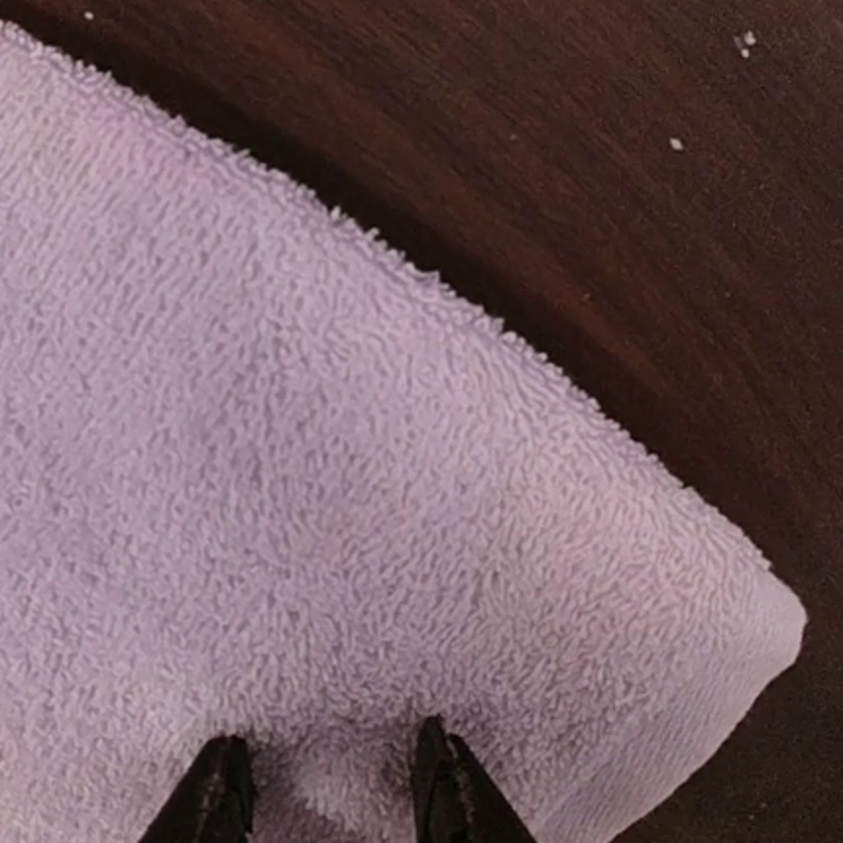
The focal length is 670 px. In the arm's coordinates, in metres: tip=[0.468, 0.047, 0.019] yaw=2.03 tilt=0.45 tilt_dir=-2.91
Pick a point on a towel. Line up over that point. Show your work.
Towel: pixel (101, 462)
Where the gripper would land: (335, 761)
Gap right in the picture ≈ -0.032 m
Gap up in the picture ≈ 0.047 m
Picture right, in the arm's axes = (cos(yaw), sin(yaw)) = (cos(2.03), sin(2.03)) = (-0.443, 0.896)
Picture up, in the arm's axes = (-sin(yaw), cos(yaw)) = (-0.896, -0.443)
Move = gap right × picture right + gap up × picture up = -0.032 × (-0.443, 0.896) + 0.047 × (-0.896, -0.443) = (-0.028, -0.049) m
Target = tip + move = (0.468, 0.047) + (-0.028, -0.049) = (0.440, -0.002) m
Distance to move = √((-0.028)² + (-0.049)²) = 0.056 m
Lined up before the move (within 0.02 m)? 0.056 ≥ 0.02, so no
